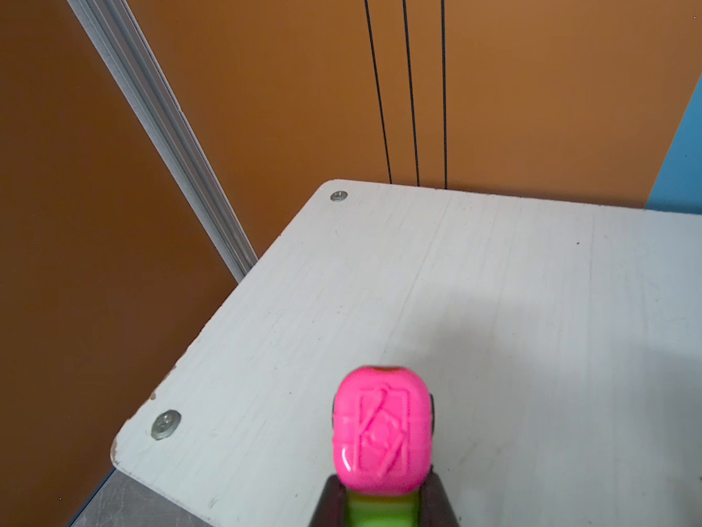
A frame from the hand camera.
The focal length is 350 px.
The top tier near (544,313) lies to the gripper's right.
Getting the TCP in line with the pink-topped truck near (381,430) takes 0.1 centimetres right and 2.9 centimetres up.
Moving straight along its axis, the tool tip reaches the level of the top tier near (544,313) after 7.2 centimetres.
